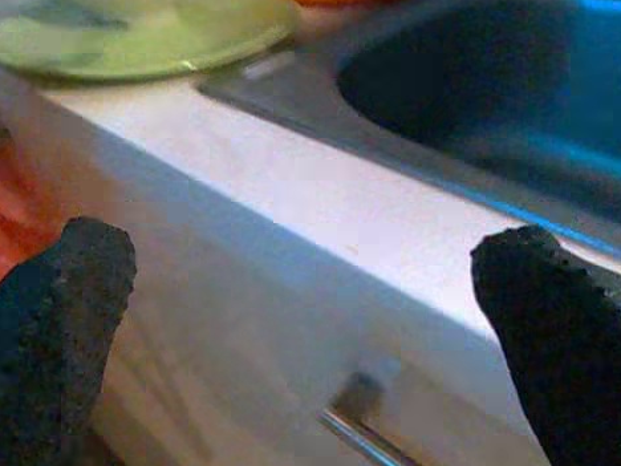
> I need to know which is nearer the camera, the spot at (65, 327) or the spot at (263, 231).
The spot at (65, 327)
> Hey, which is nearer the camera, the spot at (102, 57) or the spot at (540, 406)?
The spot at (540, 406)
> Is the spot at (603, 442) out past 0.03 m from the camera?
Yes
